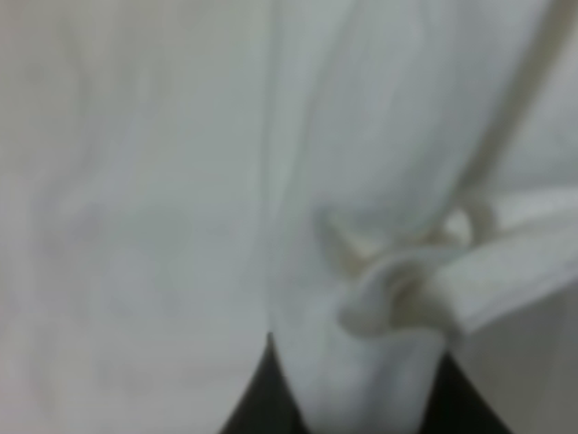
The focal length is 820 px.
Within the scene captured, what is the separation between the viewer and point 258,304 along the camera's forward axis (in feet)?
0.54

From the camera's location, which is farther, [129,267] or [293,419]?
[129,267]

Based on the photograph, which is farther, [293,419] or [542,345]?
[542,345]

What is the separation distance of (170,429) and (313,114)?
0.07 meters

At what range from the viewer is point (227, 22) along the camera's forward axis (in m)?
0.15

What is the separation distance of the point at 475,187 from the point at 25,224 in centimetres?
8.5

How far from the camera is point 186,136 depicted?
15.5cm

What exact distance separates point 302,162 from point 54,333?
0.195 feet

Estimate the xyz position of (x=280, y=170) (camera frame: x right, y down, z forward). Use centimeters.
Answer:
(-0.2, -0.9, 15.6)

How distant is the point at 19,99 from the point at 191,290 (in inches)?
1.87

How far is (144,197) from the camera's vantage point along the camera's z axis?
0.517ft

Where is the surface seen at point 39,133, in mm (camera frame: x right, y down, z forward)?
(-46, -15, 153)

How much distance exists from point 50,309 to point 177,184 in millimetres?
36

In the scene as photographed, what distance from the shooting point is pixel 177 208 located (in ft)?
0.52

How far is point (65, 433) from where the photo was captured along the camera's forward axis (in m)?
0.17

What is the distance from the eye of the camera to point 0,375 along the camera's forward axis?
16.8 cm

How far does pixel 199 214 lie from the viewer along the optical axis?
15.8cm

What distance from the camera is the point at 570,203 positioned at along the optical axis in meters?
0.16

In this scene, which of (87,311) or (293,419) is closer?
(293,419)

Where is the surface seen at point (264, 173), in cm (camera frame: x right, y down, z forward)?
(-0.5, -0.8, 15.6)

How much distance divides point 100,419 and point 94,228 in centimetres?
4.0
